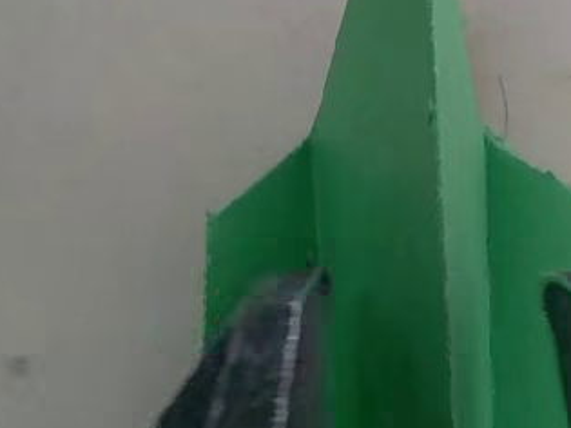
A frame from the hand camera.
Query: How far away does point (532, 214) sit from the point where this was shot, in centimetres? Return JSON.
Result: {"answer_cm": 12.1}
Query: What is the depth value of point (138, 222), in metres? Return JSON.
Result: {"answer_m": 0.135}
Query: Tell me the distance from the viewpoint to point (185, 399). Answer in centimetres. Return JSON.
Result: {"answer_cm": 7.1}
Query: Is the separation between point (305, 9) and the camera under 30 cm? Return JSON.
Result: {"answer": true}
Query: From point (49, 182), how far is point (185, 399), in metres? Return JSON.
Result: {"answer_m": 0.080}
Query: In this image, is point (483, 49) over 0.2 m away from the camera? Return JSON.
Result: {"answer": false}
